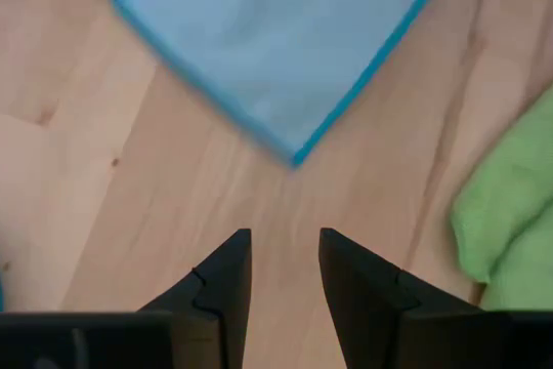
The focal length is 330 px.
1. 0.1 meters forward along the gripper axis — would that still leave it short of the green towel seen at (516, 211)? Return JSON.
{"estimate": false}
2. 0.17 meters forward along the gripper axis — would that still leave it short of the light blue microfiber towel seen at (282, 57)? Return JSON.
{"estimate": false}
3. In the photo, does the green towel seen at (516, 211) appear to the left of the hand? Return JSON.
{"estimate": false}
